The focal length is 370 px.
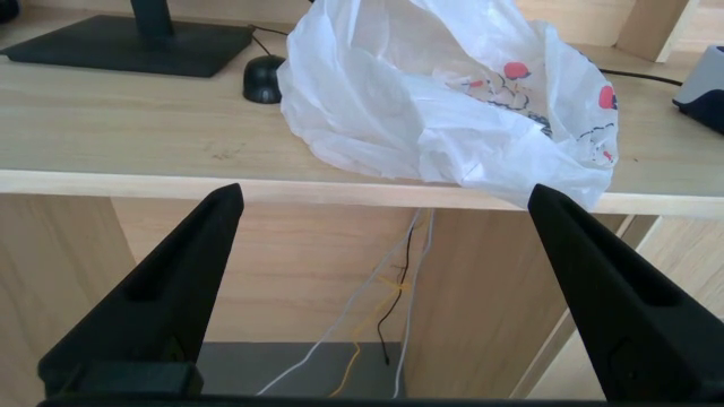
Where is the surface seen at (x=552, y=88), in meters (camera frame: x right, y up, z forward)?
(0.164, 0.102, 0.302)

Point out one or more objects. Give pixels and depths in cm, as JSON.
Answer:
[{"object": "bag", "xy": [454, 102], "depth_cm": 17.8}]

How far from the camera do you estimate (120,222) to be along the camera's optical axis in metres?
0.87

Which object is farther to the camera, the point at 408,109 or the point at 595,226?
the point at 408,109

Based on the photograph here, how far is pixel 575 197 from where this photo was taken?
0.604ft

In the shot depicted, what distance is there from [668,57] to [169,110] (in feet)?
2.52

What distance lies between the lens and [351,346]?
114.3cm

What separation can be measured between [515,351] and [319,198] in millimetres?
374

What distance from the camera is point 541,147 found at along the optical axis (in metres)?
0.17

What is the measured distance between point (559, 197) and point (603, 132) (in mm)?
237

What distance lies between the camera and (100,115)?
1.083 ft

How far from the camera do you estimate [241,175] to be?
10.33 inches

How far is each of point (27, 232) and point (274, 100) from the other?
0.57 m

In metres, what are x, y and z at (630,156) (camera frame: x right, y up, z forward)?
(0.244, 0.049, 0.320)

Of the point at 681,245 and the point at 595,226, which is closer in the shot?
the point at 595,226

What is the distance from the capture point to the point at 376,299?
40.36 inches

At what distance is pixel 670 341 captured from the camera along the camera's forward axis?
0.07 meters

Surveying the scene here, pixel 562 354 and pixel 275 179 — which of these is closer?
pixel 275 179
